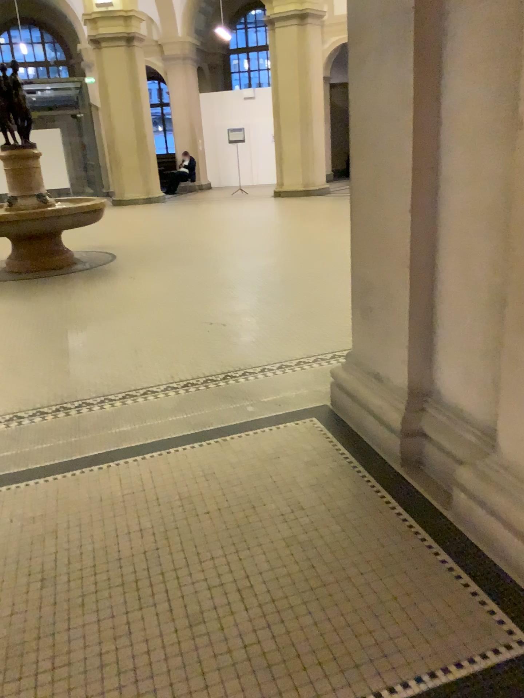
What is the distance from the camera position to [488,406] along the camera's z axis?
2.09 m

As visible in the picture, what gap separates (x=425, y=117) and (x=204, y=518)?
5.68ft

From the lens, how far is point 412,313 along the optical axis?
2.41 metres

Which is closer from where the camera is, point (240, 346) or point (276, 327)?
point (240, 346)

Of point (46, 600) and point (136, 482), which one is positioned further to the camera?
point (136, 482)

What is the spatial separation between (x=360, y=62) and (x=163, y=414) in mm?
1984

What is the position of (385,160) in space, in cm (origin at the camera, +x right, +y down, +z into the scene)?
(50, -73, 235)

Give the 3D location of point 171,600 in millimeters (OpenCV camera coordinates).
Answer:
(-284, 826, 1843)

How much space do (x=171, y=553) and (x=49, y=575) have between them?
1.38ft

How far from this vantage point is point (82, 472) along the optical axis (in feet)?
8.67

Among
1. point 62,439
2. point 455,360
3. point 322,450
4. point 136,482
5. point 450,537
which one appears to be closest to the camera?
point 450,537

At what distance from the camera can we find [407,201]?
7.41ft

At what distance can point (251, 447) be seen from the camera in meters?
2.76

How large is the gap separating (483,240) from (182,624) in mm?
1594

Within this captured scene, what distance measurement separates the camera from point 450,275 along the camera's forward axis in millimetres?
2238

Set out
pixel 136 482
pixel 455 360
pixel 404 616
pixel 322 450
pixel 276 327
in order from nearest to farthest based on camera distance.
pixel 404 616 < pixel 455 360 < pixel 136 482 < pixel 322 450 < pixel 276 327

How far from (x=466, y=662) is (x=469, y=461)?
2.34 ft

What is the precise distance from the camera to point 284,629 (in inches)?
66.6

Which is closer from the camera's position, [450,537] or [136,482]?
[450,537]

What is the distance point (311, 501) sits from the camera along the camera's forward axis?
2.29m

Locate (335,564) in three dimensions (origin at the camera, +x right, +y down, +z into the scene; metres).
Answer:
(0.25, 0.75, 1.94)

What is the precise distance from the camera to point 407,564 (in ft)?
6.31

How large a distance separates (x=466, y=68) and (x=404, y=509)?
1591mm
